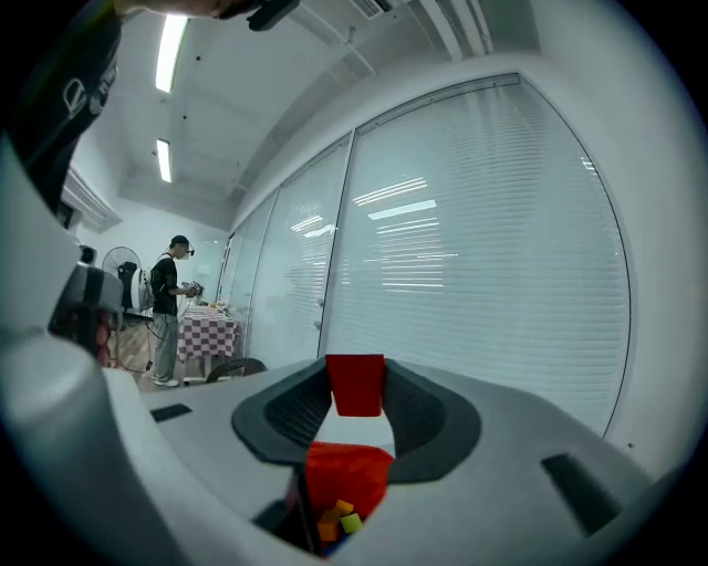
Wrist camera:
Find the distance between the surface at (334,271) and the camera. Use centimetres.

About 79.7 centimetres.

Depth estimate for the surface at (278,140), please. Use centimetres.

Looks like 204.6 centimetres.

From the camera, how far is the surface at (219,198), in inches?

Somewhere near 130.7 inches.

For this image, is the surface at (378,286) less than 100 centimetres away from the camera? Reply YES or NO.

YES

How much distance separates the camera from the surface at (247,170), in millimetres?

2606 millimetres, roughly.

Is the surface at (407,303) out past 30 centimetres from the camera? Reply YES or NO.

YES

